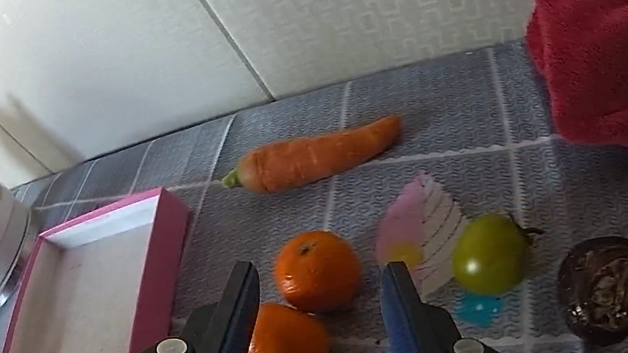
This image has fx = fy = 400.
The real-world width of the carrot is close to 2.5 cm.
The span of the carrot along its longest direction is 11.0 cm.
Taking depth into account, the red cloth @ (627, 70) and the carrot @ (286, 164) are 18.8 cm apart.
